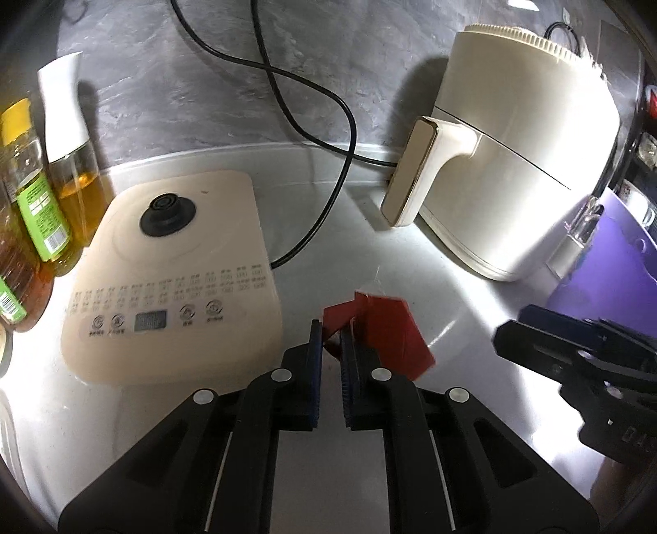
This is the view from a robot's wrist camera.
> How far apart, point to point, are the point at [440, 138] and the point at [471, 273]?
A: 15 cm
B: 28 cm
A: 15 cm
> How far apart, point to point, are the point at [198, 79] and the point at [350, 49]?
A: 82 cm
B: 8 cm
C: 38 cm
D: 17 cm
D: 17 cm
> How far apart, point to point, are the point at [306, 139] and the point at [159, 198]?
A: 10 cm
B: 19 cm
B: 19 cm
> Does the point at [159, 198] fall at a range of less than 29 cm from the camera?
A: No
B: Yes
B: Yes
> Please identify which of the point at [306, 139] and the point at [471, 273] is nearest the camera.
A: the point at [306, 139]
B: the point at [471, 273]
B: the point at [471, 273]
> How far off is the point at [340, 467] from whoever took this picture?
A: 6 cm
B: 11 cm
B: 11 cm
